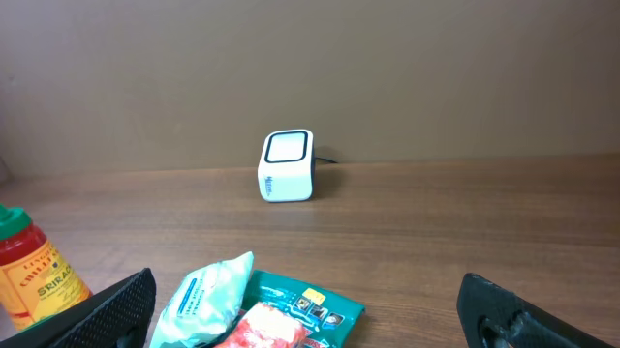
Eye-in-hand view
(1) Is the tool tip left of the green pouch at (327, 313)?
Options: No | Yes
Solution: Yes
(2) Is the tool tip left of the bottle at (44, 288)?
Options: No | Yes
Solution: No
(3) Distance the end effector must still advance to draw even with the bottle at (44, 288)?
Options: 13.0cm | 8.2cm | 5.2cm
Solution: 13.0cm
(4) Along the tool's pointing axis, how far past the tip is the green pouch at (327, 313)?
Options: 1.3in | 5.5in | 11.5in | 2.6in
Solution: 5.5in
